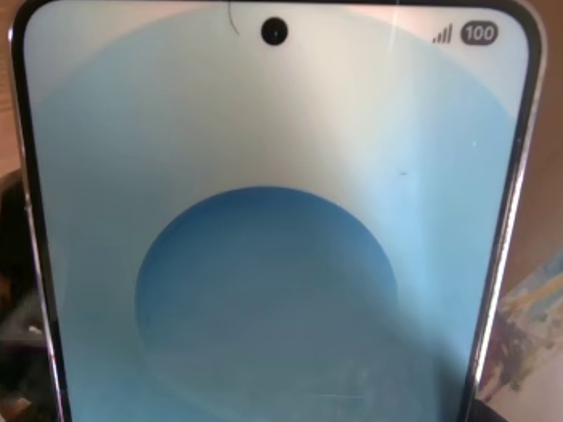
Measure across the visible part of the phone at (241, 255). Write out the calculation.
True span ≈ 7.1 cm
Edges: (37, 255), (502, 255)
Span in the image = 502 − 37 = 465 px
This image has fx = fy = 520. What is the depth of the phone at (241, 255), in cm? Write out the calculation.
Distance = focal length × true span / span in the image = 520 × 7.1 / 465 = 7.9 cm
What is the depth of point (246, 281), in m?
0.081
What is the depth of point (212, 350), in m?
0.085
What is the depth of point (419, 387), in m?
0.086
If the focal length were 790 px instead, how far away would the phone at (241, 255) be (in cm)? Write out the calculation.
Distance = focal length × true span / span in the image = 790 × 7.1 / 465 = 12.1 cm
